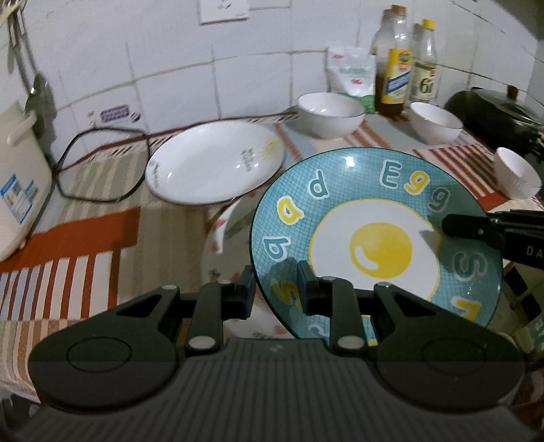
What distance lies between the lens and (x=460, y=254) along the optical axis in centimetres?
16.3

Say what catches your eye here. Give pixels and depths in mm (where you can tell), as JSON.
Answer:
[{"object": "small white ribbed bowl", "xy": [517, 177]}, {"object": "white plate", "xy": [214, 163], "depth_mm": 374}, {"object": "black cord", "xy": [102, 200]}]

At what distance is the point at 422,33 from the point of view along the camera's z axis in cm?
40.2

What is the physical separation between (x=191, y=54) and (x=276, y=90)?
186mm

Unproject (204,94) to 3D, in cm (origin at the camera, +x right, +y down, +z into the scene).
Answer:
(-13.4, -22.2, 44.2)

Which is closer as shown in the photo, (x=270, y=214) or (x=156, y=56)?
(x=270, y=214)

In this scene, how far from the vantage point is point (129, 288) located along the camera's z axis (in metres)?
0.237

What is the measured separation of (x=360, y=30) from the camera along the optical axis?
41.4 centimetres

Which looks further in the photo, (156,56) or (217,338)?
(156,56)

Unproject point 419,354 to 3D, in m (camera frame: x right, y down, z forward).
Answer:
(0.038, 0.038, 0.050)

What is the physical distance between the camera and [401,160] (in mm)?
215

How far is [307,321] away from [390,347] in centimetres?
8.5

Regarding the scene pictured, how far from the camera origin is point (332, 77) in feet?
1.547

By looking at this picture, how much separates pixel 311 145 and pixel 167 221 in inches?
10.07

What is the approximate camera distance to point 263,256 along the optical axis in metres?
0.162

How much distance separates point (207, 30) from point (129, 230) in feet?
1.167

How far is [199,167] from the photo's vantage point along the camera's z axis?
36.9 cm

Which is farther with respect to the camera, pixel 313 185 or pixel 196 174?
pixel 196 174
